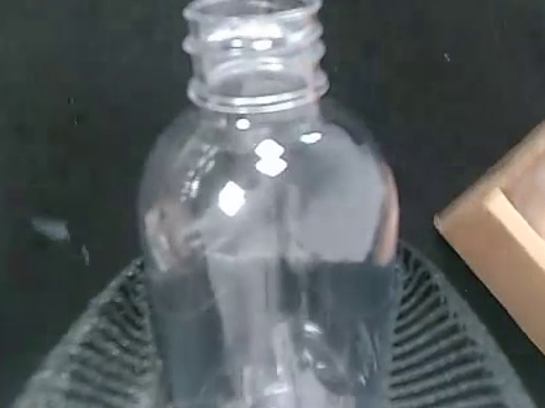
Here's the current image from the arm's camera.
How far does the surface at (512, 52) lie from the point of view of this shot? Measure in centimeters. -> 25.8 cm.
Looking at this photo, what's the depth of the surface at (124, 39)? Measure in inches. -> 9.7 in.
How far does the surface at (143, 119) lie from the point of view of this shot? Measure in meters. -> 0.240 m.
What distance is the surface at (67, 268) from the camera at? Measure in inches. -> 8.9 in.
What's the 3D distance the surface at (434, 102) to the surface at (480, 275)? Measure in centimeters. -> 7.5 cm.
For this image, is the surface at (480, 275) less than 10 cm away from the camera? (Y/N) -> N.
